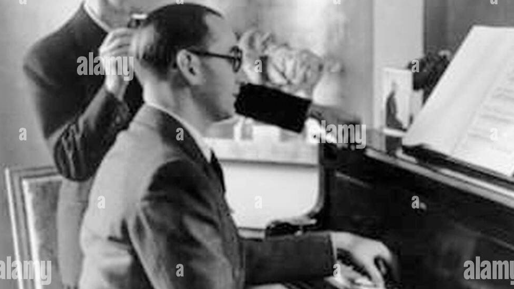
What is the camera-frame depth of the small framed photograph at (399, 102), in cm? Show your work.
Opposite edges: (397, 68), (397, 130)
Real span parallel to the image plane ≈ 12.0 cm
Span in pixels = 130 − 68 = 62 px
Focal length ≈ 940 px
Distance from the camera = focal length × real span ÷ span in pixels = 940 × 12.0 ÷ 62 = 181.9 cm
